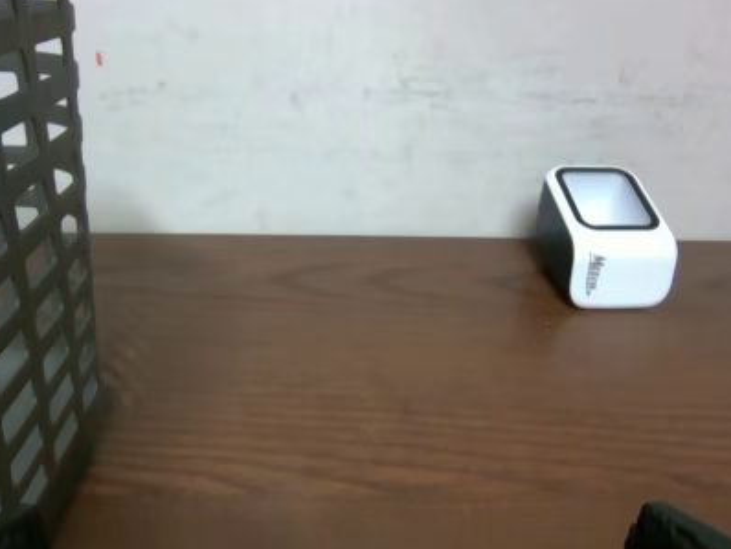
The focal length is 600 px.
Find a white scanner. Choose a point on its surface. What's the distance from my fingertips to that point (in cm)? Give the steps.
Where the fingertips would meet: pixel (328, 537), depth: about 9.5 cm
White scanner: pixel (607, 241), depth: about 45.6 cm
Forward = object depth - fingertip depth = 45.6 - 9.5 = 36.1 cm
Right of the fingertips: about 21.0 cm
Down from the fingertips: about -9.9 cm
Total distance = sqrt(forward^2 + right^2 + down^2) = sqrt(36.1^2 + 21.0^2 + (-9.9)^2) = 42.9 cm
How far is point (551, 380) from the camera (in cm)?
41.0
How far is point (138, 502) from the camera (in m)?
0.31
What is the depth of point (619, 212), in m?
0.48
